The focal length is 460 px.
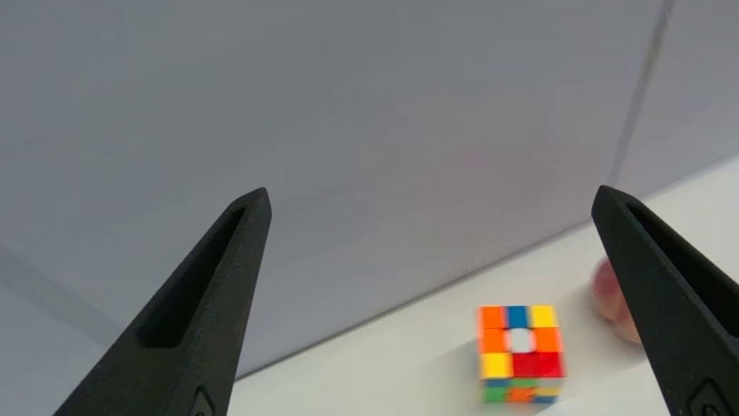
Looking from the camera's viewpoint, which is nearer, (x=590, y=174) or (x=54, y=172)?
(x=54, y=172)

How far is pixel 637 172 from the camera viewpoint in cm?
40.7

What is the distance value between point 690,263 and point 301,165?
21.4cm

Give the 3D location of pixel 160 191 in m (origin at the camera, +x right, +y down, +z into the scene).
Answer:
(-0.110, -0.008, 0.250)

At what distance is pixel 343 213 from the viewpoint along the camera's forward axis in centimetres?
31.0

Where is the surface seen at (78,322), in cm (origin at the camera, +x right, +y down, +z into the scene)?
(-18.1, 7.2, 29.4)

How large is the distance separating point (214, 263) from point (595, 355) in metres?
0.354

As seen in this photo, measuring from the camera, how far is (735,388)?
0.064 meters

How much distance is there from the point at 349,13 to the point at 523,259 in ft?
0.979

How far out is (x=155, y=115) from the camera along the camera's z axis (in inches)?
8.67

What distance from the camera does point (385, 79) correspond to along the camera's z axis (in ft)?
0.818

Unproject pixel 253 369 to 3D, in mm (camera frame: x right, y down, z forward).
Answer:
(-102, 143, 406)

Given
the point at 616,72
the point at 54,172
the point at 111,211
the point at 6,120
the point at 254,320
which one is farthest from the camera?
the point at 254,320

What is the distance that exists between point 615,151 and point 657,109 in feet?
0.147

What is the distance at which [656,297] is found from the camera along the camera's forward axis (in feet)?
0.287

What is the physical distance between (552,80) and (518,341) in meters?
0.183

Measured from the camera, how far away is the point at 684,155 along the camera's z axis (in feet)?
1.371

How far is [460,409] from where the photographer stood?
352 mm

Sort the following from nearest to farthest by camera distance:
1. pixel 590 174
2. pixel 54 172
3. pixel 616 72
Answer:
pixel 54 172
pixel 616 72
pixel 590 174

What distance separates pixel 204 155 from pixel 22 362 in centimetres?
19.3

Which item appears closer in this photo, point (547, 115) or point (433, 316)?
point (547, 115)

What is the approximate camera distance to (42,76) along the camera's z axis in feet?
0.637

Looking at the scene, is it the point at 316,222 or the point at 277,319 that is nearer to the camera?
the point at 316,222
